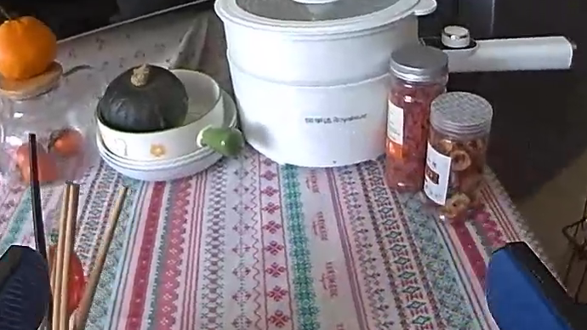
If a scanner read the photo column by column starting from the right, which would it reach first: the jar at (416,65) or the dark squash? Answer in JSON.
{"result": "the jar"}
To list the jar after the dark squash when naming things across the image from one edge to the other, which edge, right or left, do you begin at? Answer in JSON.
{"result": "left"}
